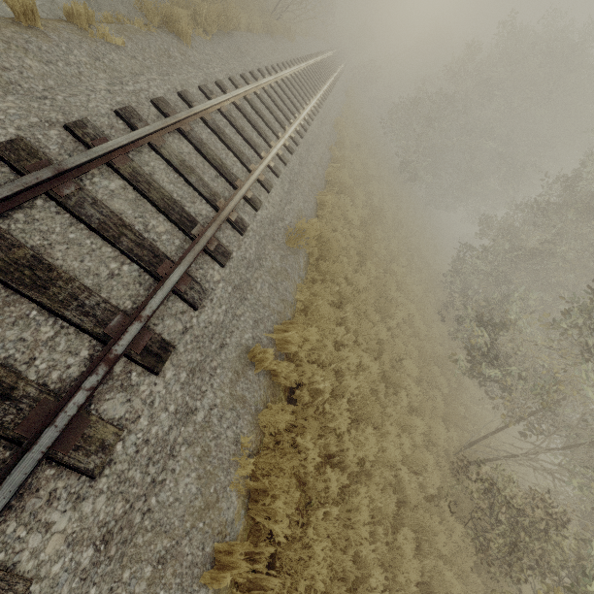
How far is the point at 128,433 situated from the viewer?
278 centimetres

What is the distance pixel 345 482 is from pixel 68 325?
4.68 m

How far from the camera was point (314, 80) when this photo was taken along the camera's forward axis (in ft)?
58.6

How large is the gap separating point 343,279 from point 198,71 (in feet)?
19.9

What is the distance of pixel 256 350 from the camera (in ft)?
14.3

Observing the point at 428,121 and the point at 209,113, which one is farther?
the point at 428,121

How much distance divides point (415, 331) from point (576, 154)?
88.7 ft

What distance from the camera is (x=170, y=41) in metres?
7.17

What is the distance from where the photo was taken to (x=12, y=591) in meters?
1.88

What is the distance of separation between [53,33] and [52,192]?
131 inches

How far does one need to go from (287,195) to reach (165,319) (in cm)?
537

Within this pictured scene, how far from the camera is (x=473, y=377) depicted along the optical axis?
34.0 feet

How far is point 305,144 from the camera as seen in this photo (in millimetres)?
10824

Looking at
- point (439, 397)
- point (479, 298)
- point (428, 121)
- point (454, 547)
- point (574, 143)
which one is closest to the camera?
point (454, 547)

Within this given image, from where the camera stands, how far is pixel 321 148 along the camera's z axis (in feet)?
41.9

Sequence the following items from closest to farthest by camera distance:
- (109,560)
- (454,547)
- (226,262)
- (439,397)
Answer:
(109,560), (226,262), (454,547), (439,397)

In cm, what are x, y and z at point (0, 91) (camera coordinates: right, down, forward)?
(-333, -230, 354)

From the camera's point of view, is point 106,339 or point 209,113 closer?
point 106,339

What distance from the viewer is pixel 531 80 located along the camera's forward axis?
20215mm

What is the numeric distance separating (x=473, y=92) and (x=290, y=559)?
29824mm

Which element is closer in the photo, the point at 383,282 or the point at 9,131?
the point at 9,131

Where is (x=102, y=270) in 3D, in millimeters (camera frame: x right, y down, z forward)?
(-2052, -280, 3298)

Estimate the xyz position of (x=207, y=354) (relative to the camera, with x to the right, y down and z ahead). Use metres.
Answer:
(-1.12, 0.72, 3.87)
